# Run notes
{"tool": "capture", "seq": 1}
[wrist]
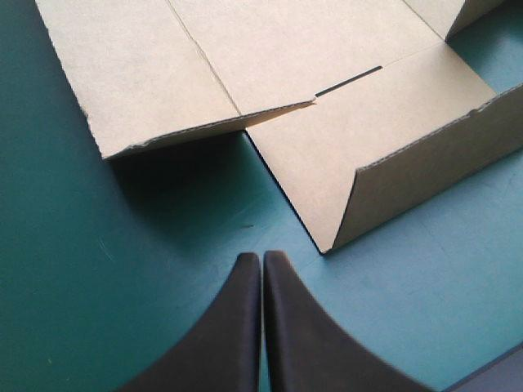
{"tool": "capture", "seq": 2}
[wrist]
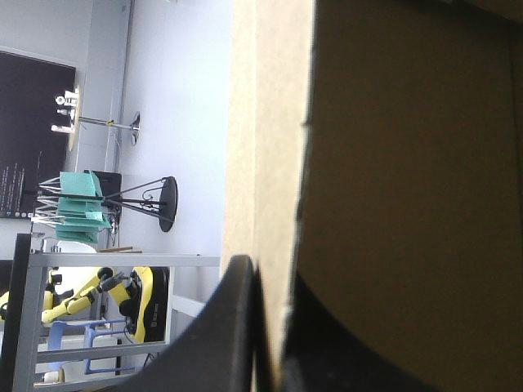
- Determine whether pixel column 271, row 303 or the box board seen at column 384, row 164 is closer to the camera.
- pixel column 271, row 303
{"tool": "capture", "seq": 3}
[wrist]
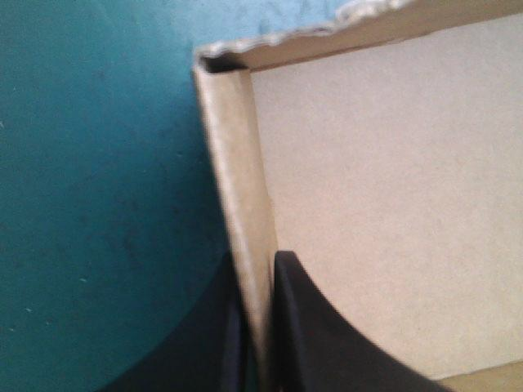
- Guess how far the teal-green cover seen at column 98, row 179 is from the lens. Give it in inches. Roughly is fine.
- about 7 inches
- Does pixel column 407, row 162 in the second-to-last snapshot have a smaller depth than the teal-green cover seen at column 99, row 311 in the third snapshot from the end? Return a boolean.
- true
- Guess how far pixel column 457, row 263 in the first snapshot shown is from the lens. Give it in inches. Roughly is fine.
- about 10 inches
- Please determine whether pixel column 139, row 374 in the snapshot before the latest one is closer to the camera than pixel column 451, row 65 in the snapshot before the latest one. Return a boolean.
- true
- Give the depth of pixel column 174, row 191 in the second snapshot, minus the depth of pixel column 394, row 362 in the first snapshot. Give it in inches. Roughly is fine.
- 109 inches
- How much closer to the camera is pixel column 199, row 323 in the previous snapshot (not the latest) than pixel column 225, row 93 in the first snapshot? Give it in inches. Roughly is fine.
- 9 inches
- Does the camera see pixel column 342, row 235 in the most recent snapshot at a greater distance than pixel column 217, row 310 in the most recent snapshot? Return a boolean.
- true
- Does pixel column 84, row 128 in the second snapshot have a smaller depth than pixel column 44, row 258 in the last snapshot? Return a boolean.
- false
